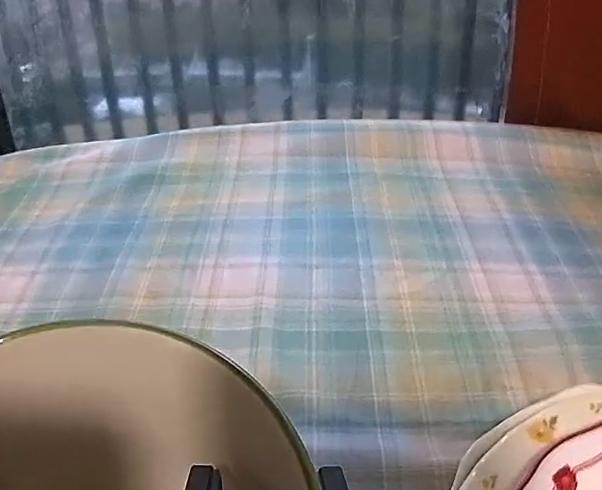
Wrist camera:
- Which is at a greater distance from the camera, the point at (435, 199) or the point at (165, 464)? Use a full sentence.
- Of the point at (435, 199) and the point at (165, 464), the camera is farther from the point at (435, 199).
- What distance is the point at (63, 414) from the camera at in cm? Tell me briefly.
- The camera depth at the point at (63, 414) is 12.5 cm.
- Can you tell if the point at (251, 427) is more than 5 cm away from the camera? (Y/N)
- Y.
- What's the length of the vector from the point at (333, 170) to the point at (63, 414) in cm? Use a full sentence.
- From the point at (333, 170) to the point at (63, 414) it is 36.2 cm.
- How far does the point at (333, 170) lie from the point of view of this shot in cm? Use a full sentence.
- The point at (333, 170) appears at a camera distance of 46.0 cm.
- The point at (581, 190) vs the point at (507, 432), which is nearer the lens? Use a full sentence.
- Between the point at (507, 432) and the point at (581, 190), the nearer to the camera turns out to be the point at (507, 432).
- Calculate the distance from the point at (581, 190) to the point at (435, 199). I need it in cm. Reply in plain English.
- Straight-line distance, the point at (581, 190) to the point at (435, 199): 14.6 cm.
